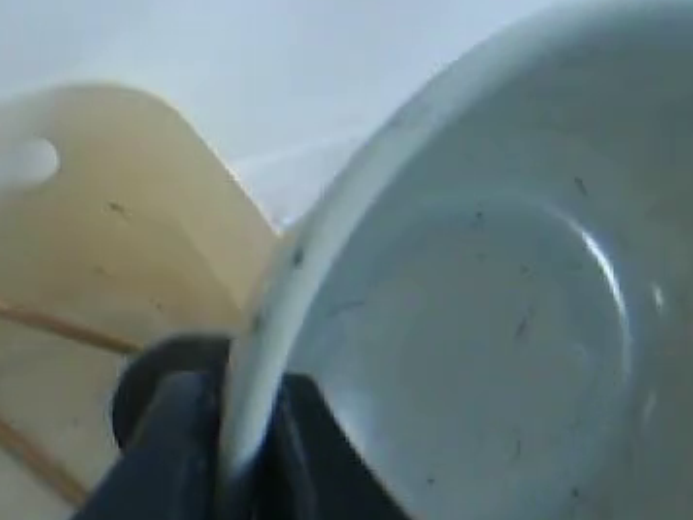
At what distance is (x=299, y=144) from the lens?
0.527 metres

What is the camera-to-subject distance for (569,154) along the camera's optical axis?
153mm

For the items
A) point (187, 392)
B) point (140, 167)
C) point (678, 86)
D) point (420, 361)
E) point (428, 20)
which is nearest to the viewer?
point (187, 392)

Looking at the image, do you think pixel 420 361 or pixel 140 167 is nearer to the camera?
pixel 420 361

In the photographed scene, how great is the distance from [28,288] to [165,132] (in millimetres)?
130

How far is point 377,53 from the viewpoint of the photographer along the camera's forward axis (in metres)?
0.513

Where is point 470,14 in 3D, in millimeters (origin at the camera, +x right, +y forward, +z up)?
(68, 532, 136)

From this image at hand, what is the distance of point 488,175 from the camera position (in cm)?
15.3

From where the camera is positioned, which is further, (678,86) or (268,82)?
(268,82)

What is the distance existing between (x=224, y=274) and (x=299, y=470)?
1.083ft

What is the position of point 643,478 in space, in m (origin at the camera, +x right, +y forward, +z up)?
(0.049, 0.170, -0.036)

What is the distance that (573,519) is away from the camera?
17.1cm

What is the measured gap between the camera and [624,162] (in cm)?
15.5

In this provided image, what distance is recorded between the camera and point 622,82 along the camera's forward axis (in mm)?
141

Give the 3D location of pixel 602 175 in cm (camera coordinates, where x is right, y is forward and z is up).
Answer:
(4.0, 15.7, 1.4)

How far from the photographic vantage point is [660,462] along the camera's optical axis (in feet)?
0.557

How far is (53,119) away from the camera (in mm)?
423

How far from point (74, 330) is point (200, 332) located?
8.6 centimetres

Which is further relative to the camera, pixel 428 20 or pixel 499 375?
pixel 428 20

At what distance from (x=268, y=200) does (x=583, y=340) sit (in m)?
0.362

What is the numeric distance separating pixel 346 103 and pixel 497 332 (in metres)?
0.376

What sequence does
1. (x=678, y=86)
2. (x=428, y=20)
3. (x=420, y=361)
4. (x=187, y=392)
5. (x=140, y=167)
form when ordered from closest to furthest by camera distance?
(x=187, y=392) < (x=678, y=86) < (x=420, y=361) < (x=140, y=167) < (x=428, y=20)

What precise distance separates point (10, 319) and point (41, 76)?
0.139 meters
